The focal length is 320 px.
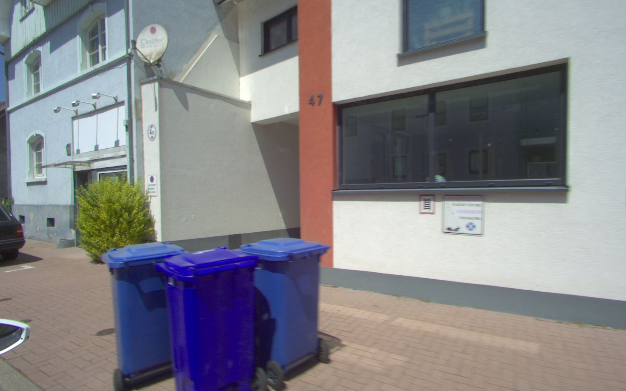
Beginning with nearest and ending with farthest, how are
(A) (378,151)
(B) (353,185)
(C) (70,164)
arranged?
1. (B) (353,185)
2. (C) (70,164)
3. (A) (378,151)

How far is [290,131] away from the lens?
11.4 meters

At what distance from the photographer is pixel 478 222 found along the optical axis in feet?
13.3

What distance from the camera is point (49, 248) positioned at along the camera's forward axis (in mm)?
9511

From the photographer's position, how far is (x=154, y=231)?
797 cm

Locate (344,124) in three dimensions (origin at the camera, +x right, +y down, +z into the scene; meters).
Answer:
(0.51, -1.23, 5.32)

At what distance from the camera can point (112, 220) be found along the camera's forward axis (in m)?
7.31

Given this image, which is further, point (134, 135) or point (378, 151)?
point (378, 151)

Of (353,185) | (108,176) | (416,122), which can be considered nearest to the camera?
(353,185)

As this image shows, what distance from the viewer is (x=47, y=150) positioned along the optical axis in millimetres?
11084

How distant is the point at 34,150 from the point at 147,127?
295 inches

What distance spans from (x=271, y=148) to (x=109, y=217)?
5.08m

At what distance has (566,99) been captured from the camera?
3647mm

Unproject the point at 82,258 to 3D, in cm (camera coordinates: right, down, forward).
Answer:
(-576, 136, 798)

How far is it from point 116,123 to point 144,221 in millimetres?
2783

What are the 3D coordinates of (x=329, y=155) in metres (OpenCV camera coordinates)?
(0.26, -0.71, 5.15)

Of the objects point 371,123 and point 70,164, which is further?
point 70,164

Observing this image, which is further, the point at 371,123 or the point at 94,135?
the point at 94,135

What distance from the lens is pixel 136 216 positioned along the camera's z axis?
7.55 m

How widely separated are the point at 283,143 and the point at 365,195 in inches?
264

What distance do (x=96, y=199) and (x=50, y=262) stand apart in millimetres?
1928

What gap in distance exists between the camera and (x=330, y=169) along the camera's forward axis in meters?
5.15

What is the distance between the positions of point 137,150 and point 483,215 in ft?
25.4
